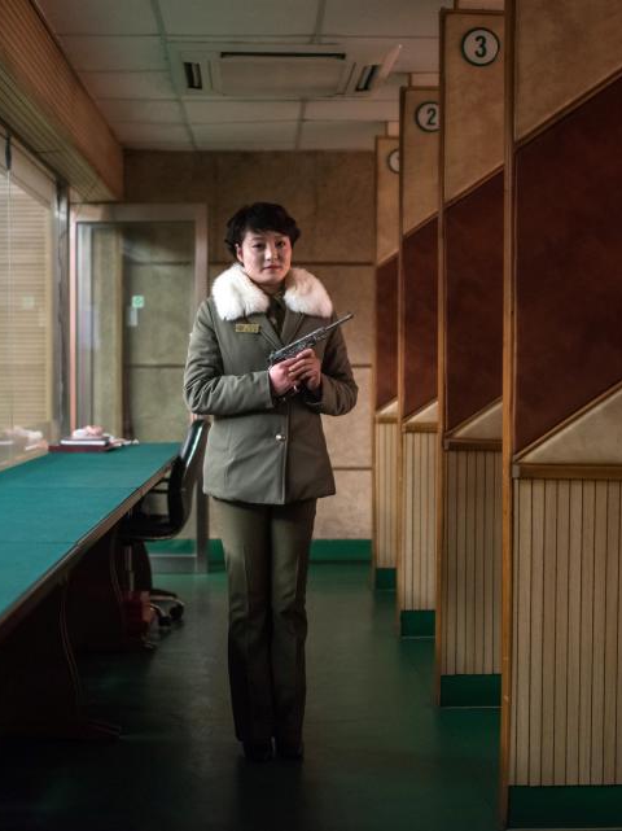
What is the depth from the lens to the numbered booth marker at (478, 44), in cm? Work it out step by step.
Opposite edges: (460, 46), (501, 46)
Physical size parallel to the image plane ≈ 15.7 cm
Size in pixels = 501 − 460 = 41 px
Focal length ≈ 1050 px
Depth = focal length × physical size ÷ size in pixels = 1050 × 15.7 ÷ 41 = 402.1 cm
